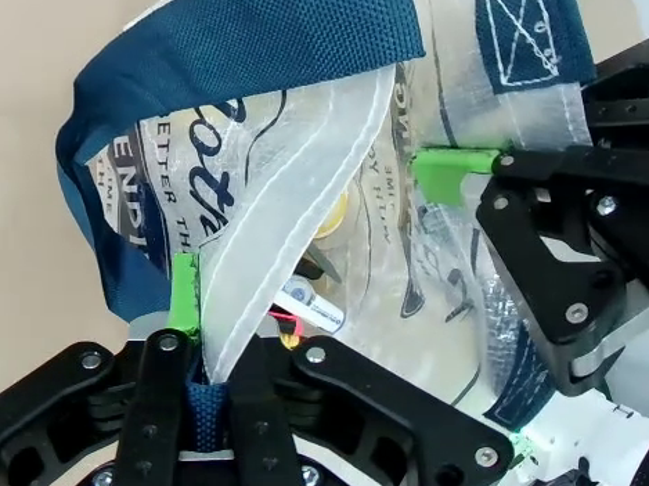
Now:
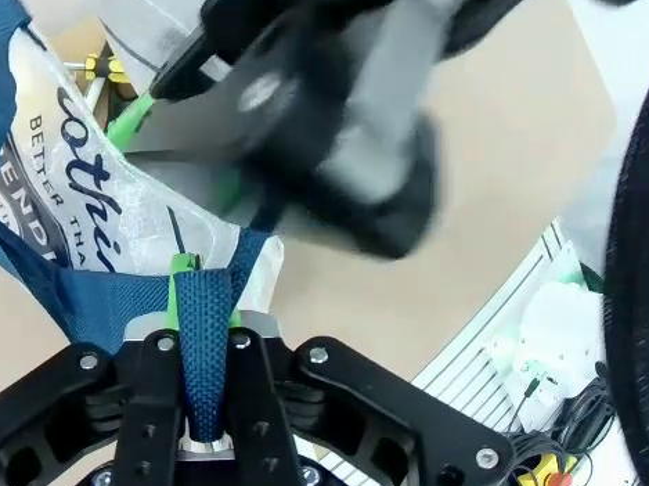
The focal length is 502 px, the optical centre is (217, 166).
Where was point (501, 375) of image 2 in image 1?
hidden
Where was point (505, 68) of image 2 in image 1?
hidden
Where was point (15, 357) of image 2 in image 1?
[86, 317]
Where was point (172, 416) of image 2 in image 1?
on the gripper
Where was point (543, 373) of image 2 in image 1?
[529, 451]
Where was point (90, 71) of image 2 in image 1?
hidden
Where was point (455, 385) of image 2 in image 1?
hidden
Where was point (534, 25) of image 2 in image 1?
hidden
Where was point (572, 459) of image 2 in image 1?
out of view
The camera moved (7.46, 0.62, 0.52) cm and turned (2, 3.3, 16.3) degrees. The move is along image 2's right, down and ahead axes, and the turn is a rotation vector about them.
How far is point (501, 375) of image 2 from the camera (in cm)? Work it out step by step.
Same point in image 1: hidden, so can't triangulate
Depth ≈ 64.2 cm
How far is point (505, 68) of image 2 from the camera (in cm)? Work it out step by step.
Same point in image 1: hidden, so can't triangulate
Depth ≈ 47.5 cm
